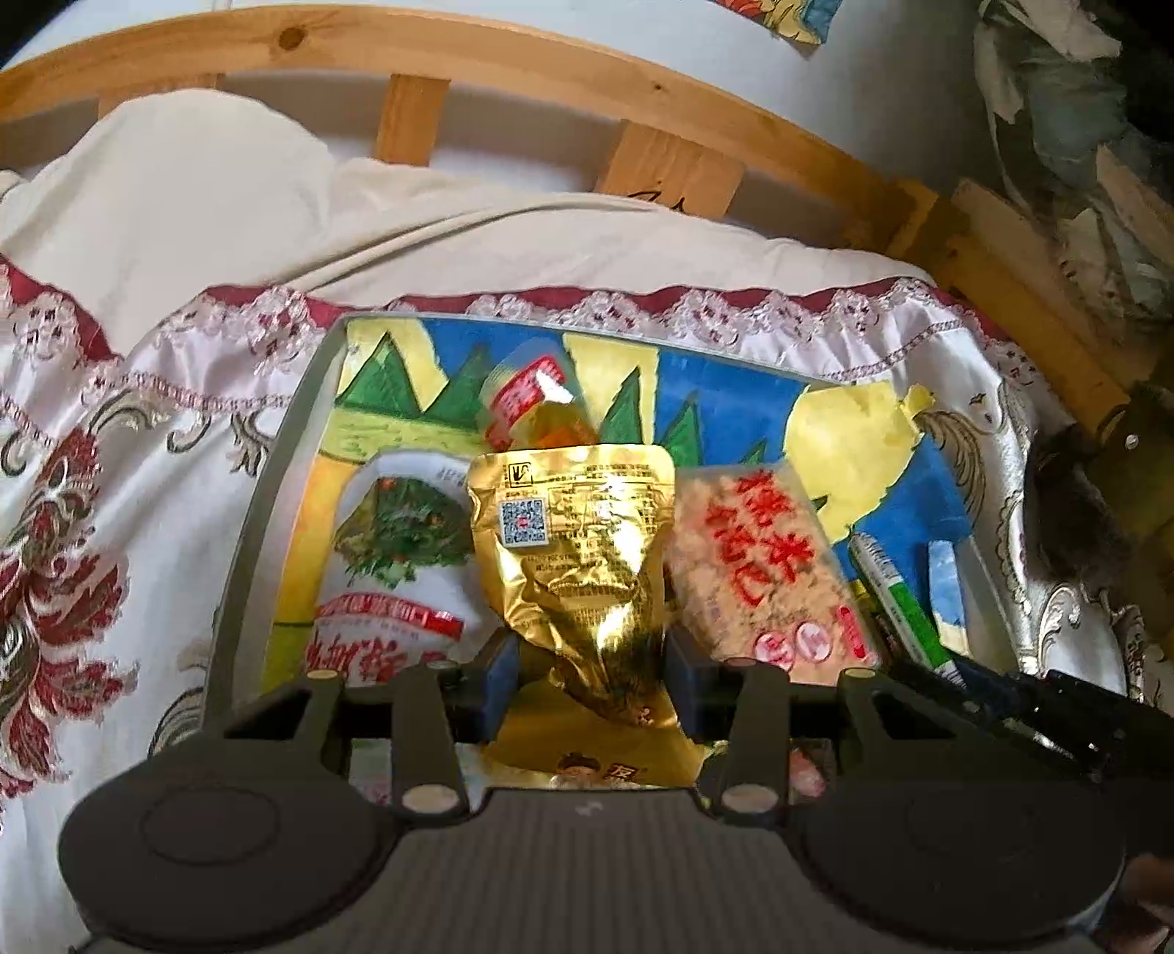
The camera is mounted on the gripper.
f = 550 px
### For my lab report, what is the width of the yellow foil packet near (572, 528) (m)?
0.05 metres

